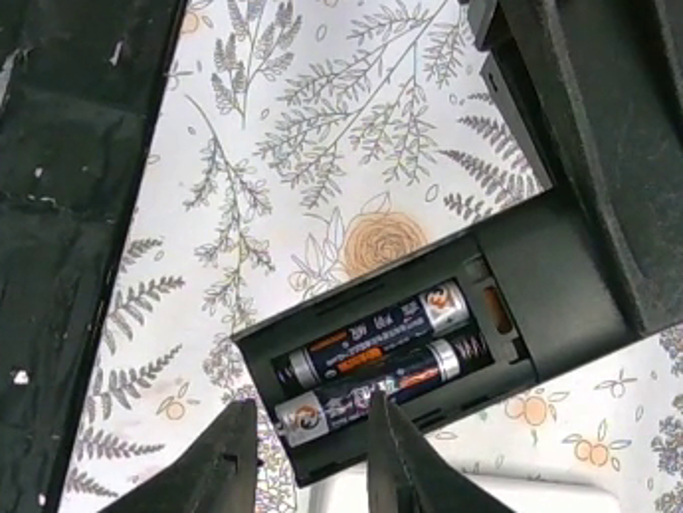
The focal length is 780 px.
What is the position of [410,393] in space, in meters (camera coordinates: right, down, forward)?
(0.015, 0.031, 0.173)

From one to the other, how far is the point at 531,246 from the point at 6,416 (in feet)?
0.814

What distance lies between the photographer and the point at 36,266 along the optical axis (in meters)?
0.334

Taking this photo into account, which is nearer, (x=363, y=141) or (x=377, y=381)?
(x=377, y=381)

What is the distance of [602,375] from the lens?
361 mm

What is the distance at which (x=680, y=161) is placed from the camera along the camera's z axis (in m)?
0.164

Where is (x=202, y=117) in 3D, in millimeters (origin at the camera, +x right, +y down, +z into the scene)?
(-62, -62, 353)

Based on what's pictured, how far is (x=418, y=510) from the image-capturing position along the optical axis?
3.53 inches

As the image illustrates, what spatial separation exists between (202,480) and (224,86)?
0.281 metres

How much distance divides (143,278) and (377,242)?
10.5cm

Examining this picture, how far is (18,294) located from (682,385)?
305mm

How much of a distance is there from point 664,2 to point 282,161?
0.217 m

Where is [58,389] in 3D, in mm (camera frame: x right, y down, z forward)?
(-122, 57, 328)

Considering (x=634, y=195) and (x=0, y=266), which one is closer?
(x=634, y=195)

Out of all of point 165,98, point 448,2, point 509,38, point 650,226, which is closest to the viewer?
point 650,226

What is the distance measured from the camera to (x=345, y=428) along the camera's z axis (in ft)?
0.569

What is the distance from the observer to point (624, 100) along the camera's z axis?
164mm

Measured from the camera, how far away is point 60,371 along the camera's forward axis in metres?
0.329

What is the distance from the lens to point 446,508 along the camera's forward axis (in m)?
0.090

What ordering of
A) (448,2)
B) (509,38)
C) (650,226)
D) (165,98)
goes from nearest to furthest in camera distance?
(650,226), (509,38), (165,98), (448,2)

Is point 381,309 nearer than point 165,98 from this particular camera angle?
Yes

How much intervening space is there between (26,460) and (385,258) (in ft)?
0.588

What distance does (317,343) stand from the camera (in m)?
0.177
